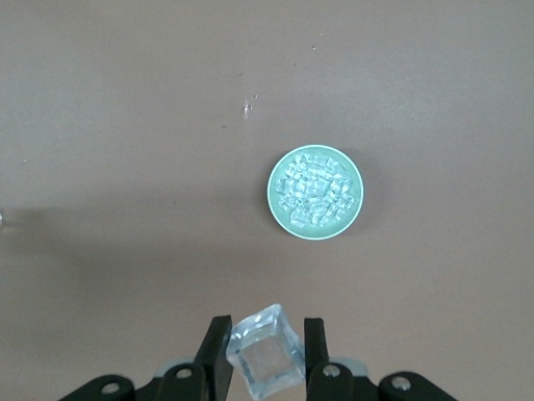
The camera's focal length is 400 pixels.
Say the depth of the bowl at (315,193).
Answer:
595 mm
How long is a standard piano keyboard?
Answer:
A standard 88-key piano keyboard is about 1.2 metres long.
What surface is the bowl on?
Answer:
It is on a plain, smooth, greyish-beige surface.
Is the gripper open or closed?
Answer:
The gripper is partly open, with a clear block between its fingers.
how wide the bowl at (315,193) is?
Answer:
138 mm
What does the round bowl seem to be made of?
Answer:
Probably plastic
